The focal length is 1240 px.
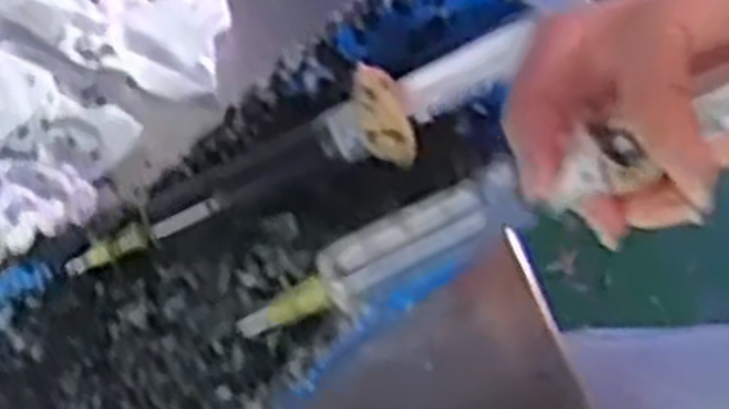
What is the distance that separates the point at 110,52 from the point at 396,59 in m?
0.094

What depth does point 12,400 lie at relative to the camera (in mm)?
375

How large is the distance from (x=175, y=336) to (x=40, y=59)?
0.358 feet

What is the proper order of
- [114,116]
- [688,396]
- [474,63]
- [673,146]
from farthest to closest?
[688,396] > [114,116] > [474,63] > [673,146]

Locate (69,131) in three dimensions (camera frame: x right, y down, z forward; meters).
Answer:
(-0.099, -0.025, 0.412)

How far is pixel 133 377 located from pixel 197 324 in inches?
1.01

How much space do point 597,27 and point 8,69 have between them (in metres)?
0.192

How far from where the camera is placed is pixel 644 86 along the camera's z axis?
11.62 inches

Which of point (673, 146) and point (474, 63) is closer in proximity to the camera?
point (673, 146)

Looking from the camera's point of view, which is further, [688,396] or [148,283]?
[688,396]

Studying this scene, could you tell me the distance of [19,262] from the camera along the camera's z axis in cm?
38.2

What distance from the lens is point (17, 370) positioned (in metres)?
0.376

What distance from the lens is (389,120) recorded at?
0.361 metres

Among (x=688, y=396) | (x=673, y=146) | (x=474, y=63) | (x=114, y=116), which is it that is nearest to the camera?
(x=673, y=146)

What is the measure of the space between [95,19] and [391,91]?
0.383 ft

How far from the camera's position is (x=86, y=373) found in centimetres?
37.5

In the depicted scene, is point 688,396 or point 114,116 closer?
point 114,116

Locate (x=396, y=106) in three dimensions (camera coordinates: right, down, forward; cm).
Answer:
(0.9, -2.8, 36.1)

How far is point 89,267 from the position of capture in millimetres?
375

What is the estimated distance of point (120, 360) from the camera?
0.376 metres

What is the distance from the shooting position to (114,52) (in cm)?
40.8

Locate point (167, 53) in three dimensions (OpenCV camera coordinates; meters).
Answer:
(-0.067, -0.051, 0.418)

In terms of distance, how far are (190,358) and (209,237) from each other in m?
0.038
